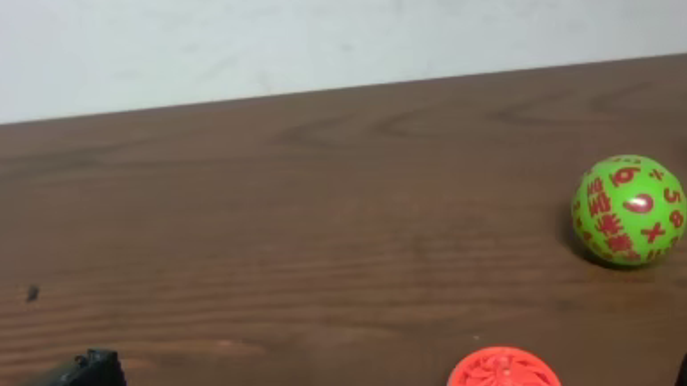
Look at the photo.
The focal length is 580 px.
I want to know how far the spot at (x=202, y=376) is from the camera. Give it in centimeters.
Its depth is about 31.7 centimeters.

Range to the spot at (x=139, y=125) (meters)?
About 0.586 meters.

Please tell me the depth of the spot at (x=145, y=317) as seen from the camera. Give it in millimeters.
Close to 359 millimeters.

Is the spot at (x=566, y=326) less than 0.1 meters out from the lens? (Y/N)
N

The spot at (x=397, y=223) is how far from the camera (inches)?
Close to 16.1 inches.

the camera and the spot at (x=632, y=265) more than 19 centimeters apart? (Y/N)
Y

